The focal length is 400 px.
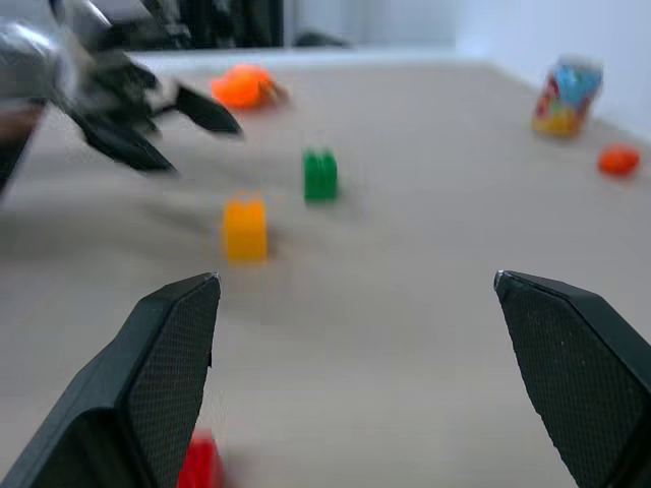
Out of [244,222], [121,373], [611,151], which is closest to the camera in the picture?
[121,373]

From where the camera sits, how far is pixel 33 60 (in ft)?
1.043

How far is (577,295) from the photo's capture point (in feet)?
0.249

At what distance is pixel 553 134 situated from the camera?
53.2 centimetres

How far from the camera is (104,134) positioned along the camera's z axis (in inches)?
11.97

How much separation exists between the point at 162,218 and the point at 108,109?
0.310 ft

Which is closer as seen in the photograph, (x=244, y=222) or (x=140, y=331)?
(x=140, y=331)

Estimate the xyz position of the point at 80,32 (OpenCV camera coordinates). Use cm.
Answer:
(-17.0, -15.1, 28.8)

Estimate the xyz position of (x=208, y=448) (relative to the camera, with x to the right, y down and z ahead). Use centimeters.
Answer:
(-4.4, 8.4, 16.1)

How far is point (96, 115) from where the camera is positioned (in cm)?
30.9

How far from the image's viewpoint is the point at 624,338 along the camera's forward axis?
0.215ft

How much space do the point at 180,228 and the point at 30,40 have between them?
189 millimetres

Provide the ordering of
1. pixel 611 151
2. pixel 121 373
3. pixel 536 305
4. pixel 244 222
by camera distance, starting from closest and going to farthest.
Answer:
pixel 121 373
pixel 536 305
pixel 244 222
pixel 611 151

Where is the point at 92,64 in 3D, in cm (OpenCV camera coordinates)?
(-16.8, -13.2, 29.8)

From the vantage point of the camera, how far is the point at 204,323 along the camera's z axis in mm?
89

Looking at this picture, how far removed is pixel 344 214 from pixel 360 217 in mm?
15

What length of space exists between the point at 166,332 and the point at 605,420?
0.242 ft

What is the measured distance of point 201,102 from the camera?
35.4 cm

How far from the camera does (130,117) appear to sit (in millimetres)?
326

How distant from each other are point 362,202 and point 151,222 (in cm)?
18.8

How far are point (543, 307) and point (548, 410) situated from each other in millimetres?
20

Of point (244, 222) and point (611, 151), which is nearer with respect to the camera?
point (244, 222)
